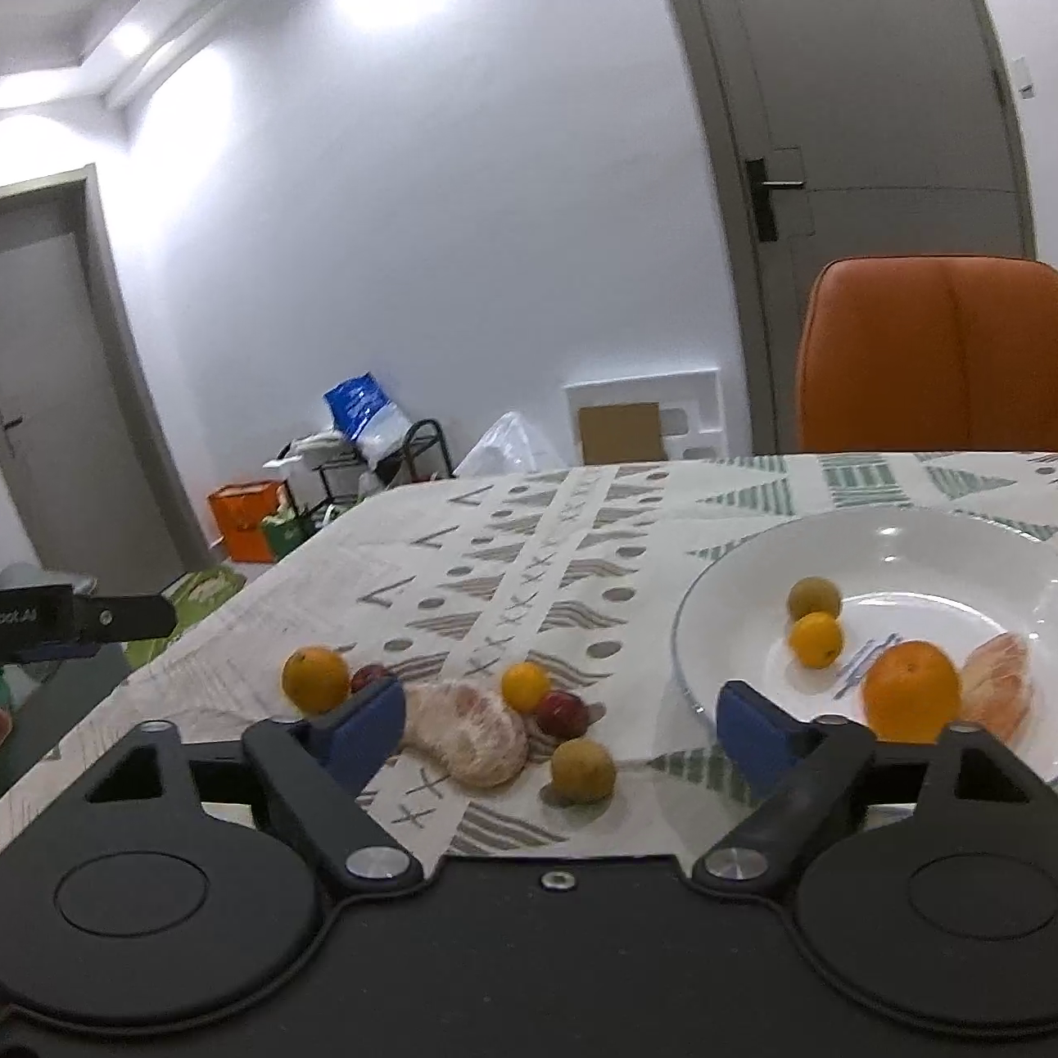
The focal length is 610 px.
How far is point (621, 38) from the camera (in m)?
1.249
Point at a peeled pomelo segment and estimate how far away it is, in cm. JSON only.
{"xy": [472, 733], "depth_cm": 26.2}
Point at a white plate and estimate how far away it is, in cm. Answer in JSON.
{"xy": [1033, 564], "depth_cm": 23.7}
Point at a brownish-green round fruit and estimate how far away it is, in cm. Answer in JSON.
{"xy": [583, 770], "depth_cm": 22.6}
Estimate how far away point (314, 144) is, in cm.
165.8
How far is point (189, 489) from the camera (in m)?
2.478
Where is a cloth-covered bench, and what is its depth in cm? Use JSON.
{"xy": [508, 524], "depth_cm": 49.1}
